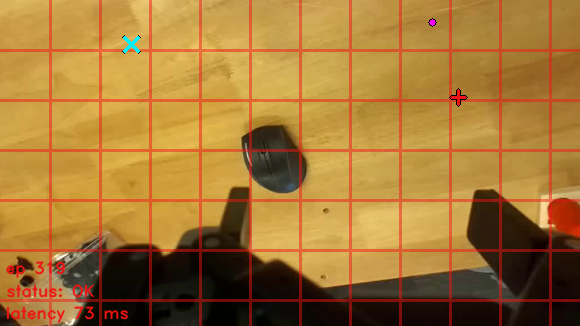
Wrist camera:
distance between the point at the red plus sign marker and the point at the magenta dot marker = 94 millimeters
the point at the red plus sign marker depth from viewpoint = 475 millimeters
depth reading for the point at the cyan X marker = 481 millimeters
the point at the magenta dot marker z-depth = 434 millimeters
